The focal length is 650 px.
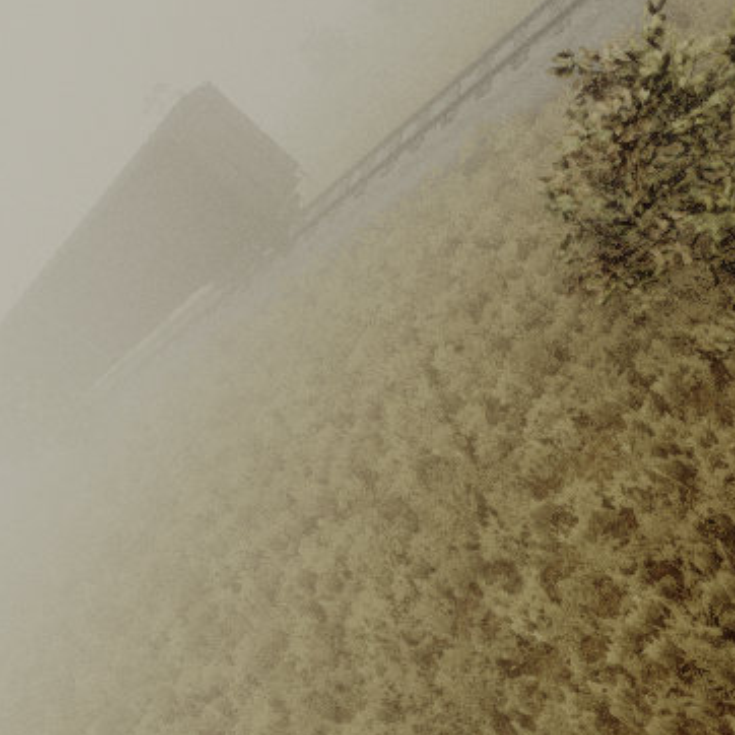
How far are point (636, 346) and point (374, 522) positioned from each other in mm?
3956

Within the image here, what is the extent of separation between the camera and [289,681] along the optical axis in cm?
824

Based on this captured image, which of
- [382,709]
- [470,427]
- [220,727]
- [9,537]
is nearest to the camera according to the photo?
[382,709]

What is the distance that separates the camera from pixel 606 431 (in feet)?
23.6

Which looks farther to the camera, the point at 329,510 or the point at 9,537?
the point at 9,537

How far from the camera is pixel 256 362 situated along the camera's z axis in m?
16.5

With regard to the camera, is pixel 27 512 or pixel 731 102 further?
pixel 27 512

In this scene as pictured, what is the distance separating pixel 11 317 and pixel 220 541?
50.1 feet

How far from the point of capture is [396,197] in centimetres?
1544

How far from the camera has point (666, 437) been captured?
6390 mm

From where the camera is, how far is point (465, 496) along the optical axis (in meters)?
7.66

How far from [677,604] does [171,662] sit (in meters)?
7.55

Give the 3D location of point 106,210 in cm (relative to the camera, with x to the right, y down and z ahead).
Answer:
(-757, -460, 1809)

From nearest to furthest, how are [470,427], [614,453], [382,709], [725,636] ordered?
[725,636] → [614,453] → [382,709] → [470,427]

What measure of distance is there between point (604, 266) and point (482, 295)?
11.1ft

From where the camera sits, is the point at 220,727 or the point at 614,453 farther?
the point at 220,727

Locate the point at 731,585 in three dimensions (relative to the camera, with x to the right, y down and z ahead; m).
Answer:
(2.73, 1.61, 5.23)

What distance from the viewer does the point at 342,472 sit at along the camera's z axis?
390 inches

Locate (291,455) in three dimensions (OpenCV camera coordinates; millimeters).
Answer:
(-1401, 1539, 11885)

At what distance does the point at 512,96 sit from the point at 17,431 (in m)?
24.5

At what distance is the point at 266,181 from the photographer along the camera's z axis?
18.3 metres

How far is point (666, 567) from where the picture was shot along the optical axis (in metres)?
5.94

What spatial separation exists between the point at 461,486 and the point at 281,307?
10722 mm
